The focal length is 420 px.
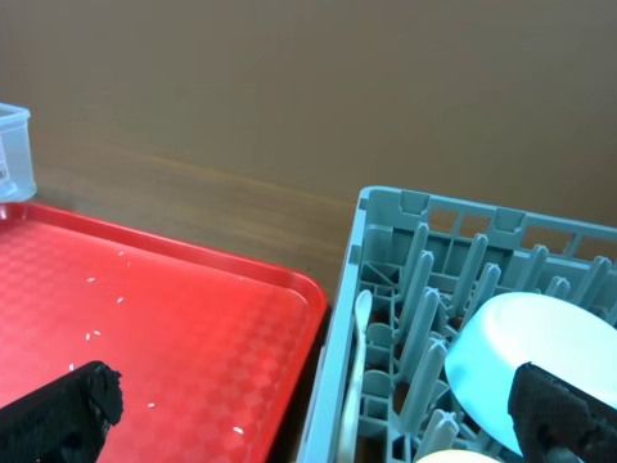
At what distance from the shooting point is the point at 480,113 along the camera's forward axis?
0.53m

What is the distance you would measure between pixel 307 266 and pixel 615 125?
40.6 cm

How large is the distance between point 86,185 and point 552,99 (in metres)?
0.62

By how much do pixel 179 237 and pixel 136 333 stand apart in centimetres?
16.7

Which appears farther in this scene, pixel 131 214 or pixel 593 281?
pixel 131 214

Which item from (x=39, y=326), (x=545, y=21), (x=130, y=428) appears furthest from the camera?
(x=545, y=21)

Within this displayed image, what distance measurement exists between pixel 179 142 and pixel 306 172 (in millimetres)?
224

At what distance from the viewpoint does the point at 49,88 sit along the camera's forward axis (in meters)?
0.72

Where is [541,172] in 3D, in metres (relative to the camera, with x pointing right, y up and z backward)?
(0.305, 0.077, -0.540)

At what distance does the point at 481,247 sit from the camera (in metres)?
0.37

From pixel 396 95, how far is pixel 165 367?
17.14 inches

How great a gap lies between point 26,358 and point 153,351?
0.09m

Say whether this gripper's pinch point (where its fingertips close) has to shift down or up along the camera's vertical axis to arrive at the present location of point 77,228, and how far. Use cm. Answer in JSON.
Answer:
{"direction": "up", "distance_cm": 3.8}

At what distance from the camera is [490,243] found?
1.358ft

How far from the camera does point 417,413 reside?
263mm

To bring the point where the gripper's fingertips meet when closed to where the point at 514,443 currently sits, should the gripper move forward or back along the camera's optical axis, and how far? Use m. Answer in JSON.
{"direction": "forward", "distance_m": 0.136}

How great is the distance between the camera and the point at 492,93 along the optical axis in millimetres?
519

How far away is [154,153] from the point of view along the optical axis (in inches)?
28.09

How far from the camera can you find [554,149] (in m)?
0.52

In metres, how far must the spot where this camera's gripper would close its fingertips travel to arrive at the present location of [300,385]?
0.23

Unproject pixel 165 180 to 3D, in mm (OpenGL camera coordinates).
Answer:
(-216, 76, -629)

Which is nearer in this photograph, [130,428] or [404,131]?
[130,428]

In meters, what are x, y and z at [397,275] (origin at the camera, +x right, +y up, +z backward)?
(0.092, -0.045, -0.427)

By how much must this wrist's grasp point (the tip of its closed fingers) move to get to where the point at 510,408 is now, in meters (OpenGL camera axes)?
(0.046, -0.006, 0.000)

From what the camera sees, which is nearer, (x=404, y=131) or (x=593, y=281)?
(x=593, y=281)

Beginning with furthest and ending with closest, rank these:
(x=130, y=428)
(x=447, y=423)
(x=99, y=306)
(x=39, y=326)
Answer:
1. (x=99, y=306)
2. (x=39, y=326)
3. (x=130, y=428)
4. (x=447, y=423)

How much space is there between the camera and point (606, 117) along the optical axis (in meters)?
0.49
